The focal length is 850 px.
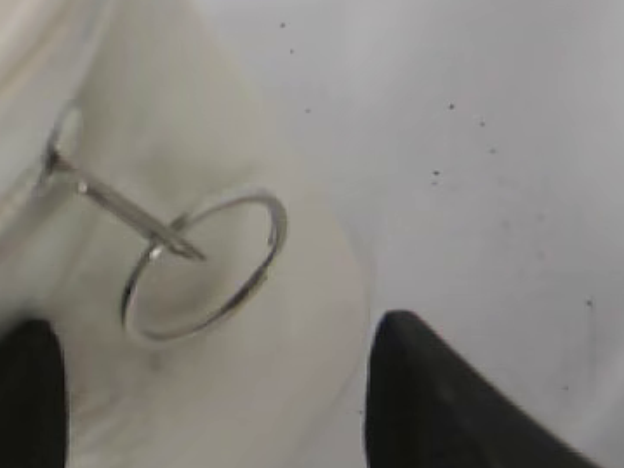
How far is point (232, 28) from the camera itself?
221 mm

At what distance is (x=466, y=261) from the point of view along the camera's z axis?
185mm

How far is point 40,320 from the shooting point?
112 mm

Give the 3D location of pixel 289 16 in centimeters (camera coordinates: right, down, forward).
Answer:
(-0.6, -5.6, 21.7)

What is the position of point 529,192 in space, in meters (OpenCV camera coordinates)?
(0.045, -0.009, 0.186)

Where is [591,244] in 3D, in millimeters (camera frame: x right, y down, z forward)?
(56, 2, 179)

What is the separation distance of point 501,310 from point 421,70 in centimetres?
5.9

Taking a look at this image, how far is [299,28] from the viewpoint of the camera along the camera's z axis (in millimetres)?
215

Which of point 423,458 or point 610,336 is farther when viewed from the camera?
point 610,336

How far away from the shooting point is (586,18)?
0.638ft

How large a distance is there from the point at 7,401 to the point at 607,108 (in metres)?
0.14

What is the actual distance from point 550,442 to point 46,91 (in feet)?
0.20

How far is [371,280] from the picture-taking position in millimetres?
190

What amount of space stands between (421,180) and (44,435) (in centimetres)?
11.1

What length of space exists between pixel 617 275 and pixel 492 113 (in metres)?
0.04

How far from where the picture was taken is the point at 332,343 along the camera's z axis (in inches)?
7.22

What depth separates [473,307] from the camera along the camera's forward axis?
0.18 metres

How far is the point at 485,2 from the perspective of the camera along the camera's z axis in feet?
0.66

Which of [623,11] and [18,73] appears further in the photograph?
[623,11]

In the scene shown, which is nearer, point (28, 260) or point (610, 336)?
point (28, 260)
